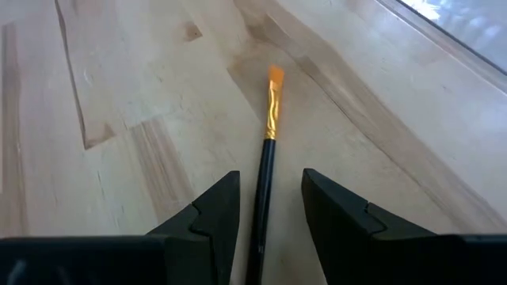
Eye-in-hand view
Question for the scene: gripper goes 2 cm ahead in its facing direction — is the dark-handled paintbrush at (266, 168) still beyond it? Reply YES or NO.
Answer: NO
